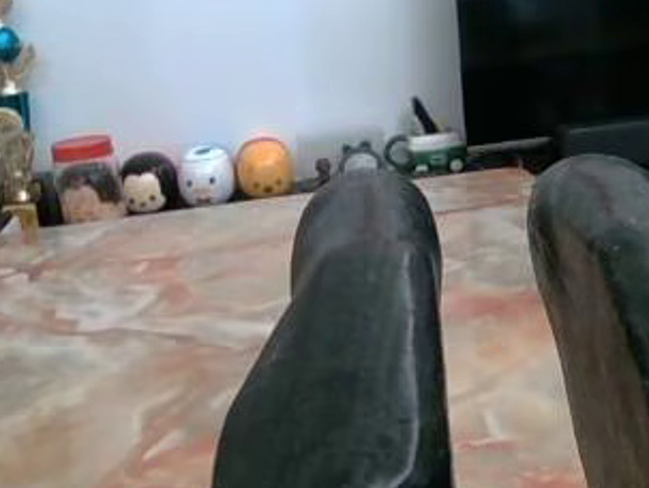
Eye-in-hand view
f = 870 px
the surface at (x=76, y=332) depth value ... 62 cm
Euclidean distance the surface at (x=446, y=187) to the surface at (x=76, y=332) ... 42 cm
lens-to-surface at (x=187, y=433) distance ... 46 cm
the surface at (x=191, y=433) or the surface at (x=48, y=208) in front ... the surface at (x=191, y=433)
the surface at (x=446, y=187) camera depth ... 89 cm
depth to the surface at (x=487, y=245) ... 70 cm
